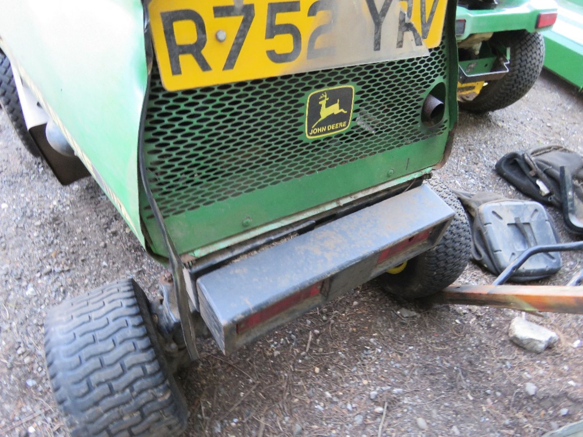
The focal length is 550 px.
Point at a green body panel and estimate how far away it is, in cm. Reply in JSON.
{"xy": [277, 147], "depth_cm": 81.7}
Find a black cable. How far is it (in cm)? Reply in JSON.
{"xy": [158, 214], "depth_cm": 72.9}
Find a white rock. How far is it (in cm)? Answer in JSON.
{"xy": [531, 335], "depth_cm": 124.1}
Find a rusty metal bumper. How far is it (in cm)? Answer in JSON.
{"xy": [317, 265], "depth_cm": 86.1}
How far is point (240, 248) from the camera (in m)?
0.859
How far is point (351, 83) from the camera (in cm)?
82.4
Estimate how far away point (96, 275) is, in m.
1.345
